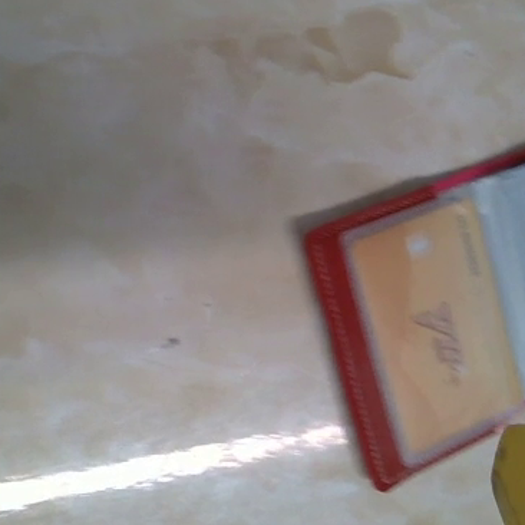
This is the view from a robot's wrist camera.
### Which way, right or left, should you tell someone standing behind the camera and facing the same way to turn so the orange card seen at [432, 330] is straight ahead?
right

### After mirroring the image left-to-right, on which side of the gripper, left or right, would the orange card seen at [432, 330] sit?
left

